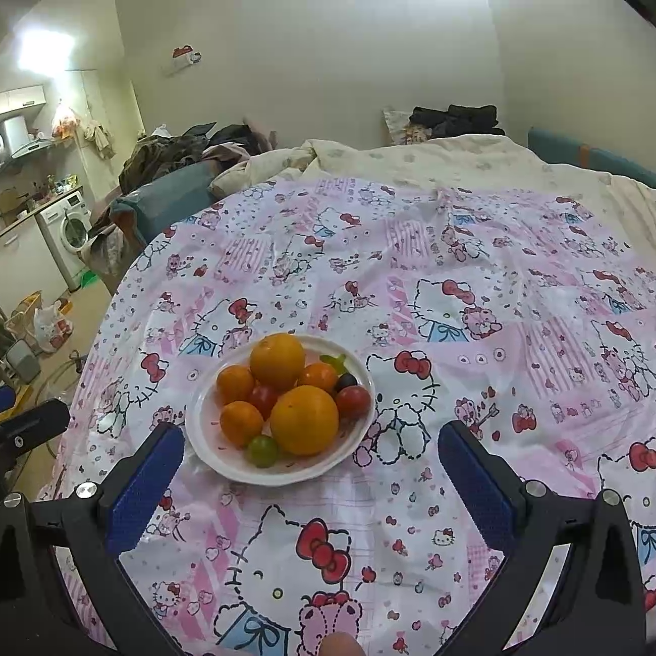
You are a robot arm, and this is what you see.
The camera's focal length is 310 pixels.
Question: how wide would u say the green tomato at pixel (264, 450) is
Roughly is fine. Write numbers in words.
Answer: thirty millimetres

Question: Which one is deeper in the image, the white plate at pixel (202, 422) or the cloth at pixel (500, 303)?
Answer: the cloth

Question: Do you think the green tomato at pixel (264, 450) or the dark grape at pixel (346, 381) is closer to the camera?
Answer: the green tomato

